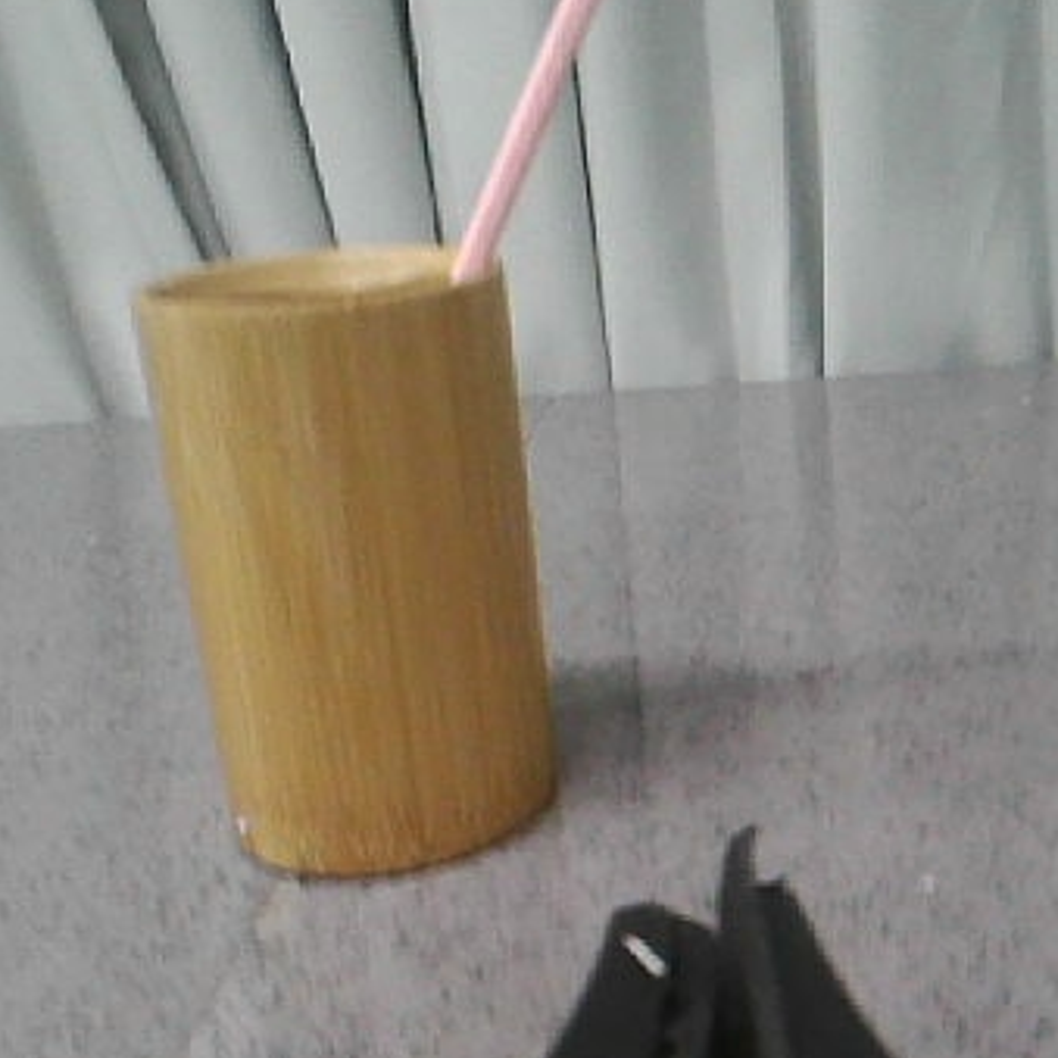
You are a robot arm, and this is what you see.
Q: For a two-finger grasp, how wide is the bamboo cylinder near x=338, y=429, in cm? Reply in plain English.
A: In reality, the bamboo cylinder near x=338, y=429 is 7.7 cm wide.
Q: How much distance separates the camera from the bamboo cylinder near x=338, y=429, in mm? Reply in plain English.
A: The camera sees the bamboo cylinder near x=338, y=429 at a depth of 318 mm.
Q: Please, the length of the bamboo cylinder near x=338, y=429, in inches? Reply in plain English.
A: The overall length of the bamboo cylinder near x=338, y=429 works out to 6.0 in.
